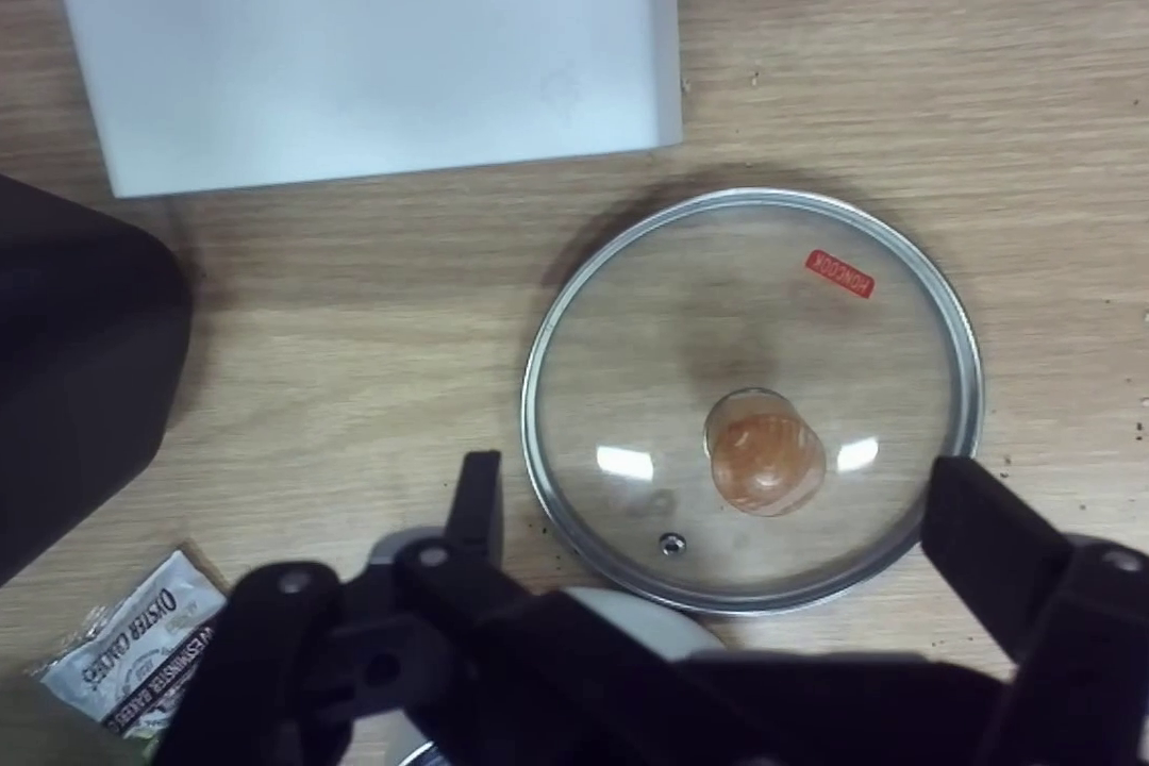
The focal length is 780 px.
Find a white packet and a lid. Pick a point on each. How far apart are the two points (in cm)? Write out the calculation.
White packet: pixel (118, 677), depth ≈ 33.9 cm
Lid: pixel (809, 443), depth ≈ 24.1 cm
Gap across the image ≈ 29.1 cm
Depth gap = 33.9 - 24.1 = 9.8 cm
Distance = √(gap across the image² + depth gap²) = √(29.1² + 9.8²) = 30.7 cm
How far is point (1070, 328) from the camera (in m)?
0.292
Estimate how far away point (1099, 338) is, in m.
0.292
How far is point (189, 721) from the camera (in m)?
0.082
